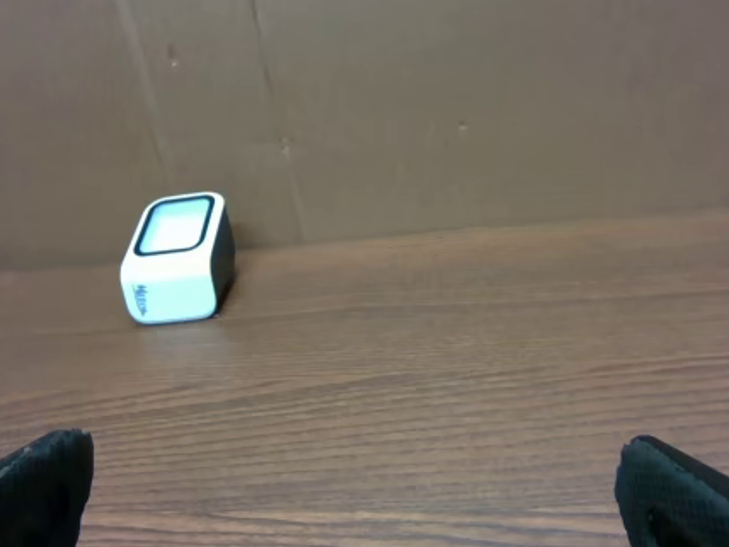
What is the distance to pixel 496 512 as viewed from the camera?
0.297 m

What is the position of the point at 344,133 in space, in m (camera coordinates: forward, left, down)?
(0.591, 0.021, -0.151)

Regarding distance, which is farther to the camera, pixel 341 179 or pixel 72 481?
pixel 341 179

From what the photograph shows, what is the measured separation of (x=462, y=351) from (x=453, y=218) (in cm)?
23.2

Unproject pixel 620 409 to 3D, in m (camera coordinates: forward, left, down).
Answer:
(0.349, -0.160, 0.085)

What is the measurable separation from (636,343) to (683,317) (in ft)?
0.171

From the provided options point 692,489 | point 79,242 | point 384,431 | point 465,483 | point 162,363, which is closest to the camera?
point 692,489

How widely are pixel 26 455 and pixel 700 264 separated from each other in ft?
1.748

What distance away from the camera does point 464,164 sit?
591 mm

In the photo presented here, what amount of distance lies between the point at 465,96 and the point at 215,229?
284 mm

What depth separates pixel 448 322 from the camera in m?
0.463

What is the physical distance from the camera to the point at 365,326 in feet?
1.561

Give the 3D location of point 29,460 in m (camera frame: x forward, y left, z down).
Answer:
(0.079, 0.049, 0.027)

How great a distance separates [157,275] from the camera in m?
0.506

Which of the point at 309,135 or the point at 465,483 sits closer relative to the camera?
the point at 465,483

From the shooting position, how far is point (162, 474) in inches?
13.99

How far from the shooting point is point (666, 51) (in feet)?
1.699

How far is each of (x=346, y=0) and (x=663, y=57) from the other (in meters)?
0.308

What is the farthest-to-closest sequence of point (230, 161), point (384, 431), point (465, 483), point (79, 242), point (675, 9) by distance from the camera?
1. point (79, 242)
2. point (230, 161)
3. point (675, 9)
4. point (384, 431)
5. point (465, 483)

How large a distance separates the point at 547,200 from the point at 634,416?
0.307 meters

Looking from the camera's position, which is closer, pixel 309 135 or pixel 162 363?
pixel 162 363

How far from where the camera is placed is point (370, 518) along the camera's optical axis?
11.95 inches

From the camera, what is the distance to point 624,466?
0.312 ft
